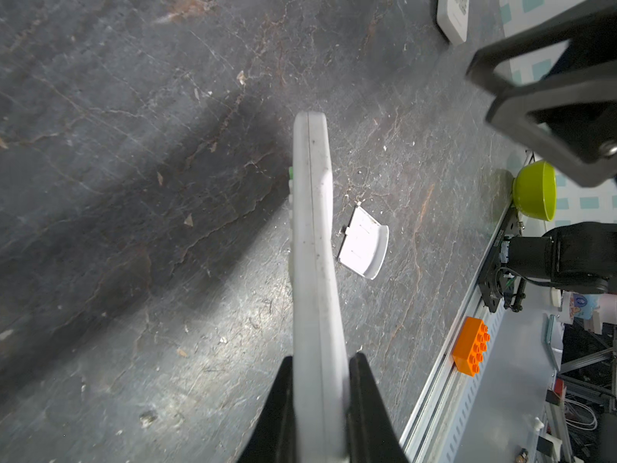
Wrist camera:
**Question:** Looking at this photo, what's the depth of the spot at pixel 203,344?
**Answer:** Roughly 150 millimetres.

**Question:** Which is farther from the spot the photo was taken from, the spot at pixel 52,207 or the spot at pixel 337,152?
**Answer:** The spot at pixel 337,152.

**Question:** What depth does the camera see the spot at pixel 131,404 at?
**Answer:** Roughly 131 millimetres.

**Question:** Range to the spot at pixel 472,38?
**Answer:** Roughly 374 millimetres.

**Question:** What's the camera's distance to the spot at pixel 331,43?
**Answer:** Roughly 205 millimetres.

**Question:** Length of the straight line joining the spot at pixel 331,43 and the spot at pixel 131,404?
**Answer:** Roughly 254 millimetres.

